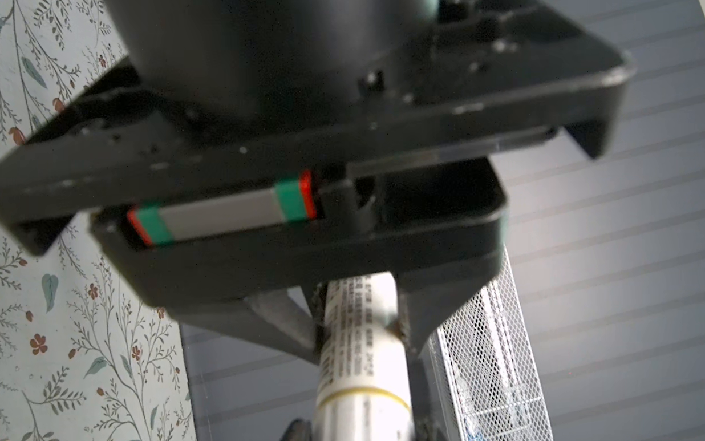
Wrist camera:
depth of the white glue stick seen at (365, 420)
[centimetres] 8.3
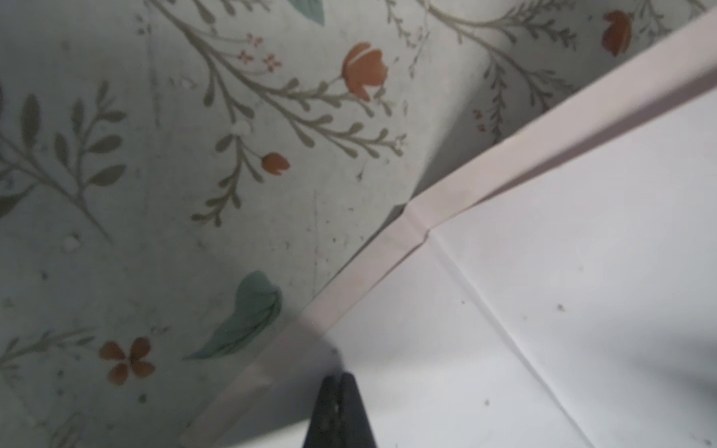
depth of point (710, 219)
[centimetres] 7.7
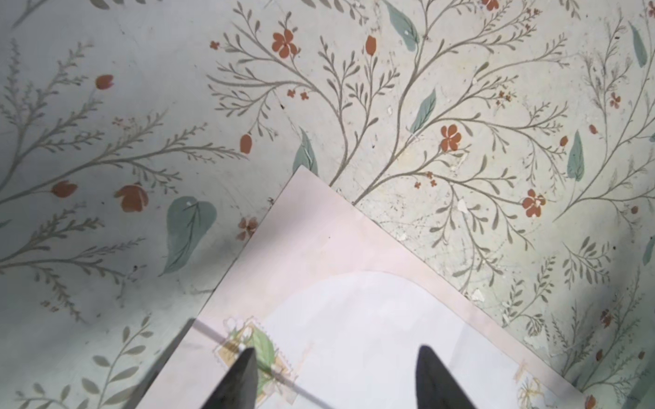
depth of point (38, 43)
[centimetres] 12.5
